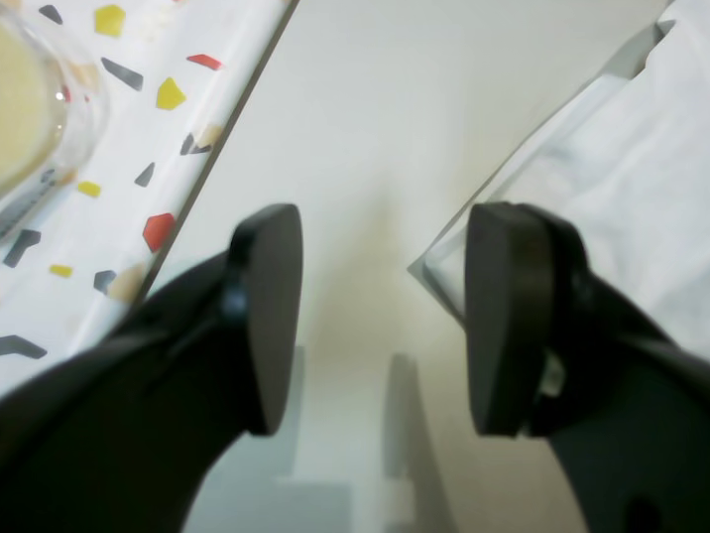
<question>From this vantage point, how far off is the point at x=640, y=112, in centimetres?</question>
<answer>25.2</answer>
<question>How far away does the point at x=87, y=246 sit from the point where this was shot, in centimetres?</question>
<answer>20.7</answer>
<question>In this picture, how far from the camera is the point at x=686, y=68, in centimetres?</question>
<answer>25.8</answer>
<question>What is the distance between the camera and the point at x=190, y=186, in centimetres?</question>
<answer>21.6</answer>
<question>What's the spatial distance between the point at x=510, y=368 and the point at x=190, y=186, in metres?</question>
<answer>0.164</answer>
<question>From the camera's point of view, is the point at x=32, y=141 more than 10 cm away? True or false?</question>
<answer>True</answer>
